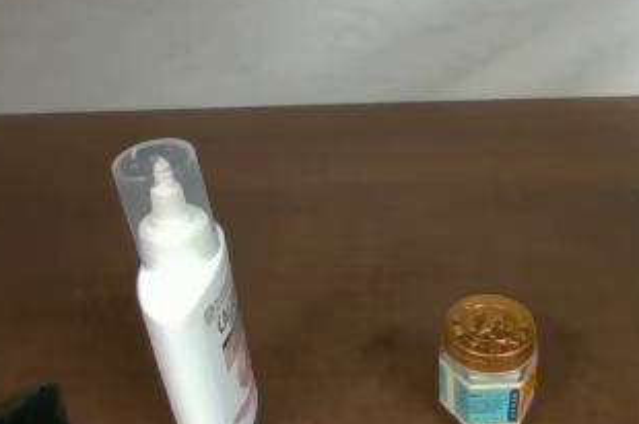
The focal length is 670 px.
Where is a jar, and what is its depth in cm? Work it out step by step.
Position in the image: (489, 340)
Endpoints: (440, 362), (534, 362)
Size in the image = 534 - 440 = 94 px
Physical size ~ 4.1 cm
Distance = focal length * physical size / size in the image = 670 * 4.1 / 94 = 29.2 cm
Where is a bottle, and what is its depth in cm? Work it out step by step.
Position in the image: (186, 289)
Endpoints: (143, 312), (234, 293)
Size in the image = sqrt((234 - 143)**2 + (312 - 293)**2) = 93 px
Physical size ~ 3.3 cm
Distance = focal length * physical size / size in the image = 670 * 3.3 / 93 = 23.8 cm
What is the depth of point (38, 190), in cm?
51.2
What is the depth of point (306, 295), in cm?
39.0
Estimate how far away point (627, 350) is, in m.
0.342
